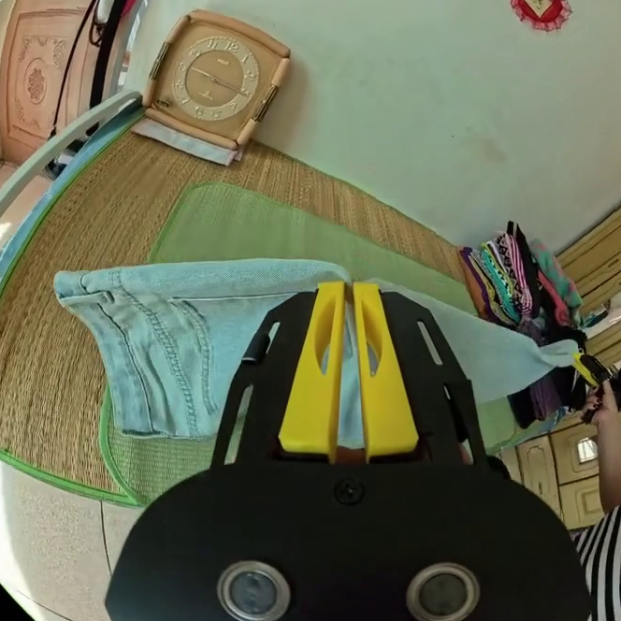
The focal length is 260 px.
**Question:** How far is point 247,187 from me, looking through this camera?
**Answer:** roughly 81.2cm

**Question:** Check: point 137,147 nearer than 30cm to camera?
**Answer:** no

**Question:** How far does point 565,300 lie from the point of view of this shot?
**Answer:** roughly 114.5cm

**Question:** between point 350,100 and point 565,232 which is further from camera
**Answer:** point 565,232

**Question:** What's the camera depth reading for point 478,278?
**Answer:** roughly 124.4cm

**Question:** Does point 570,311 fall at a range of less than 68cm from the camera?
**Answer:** no

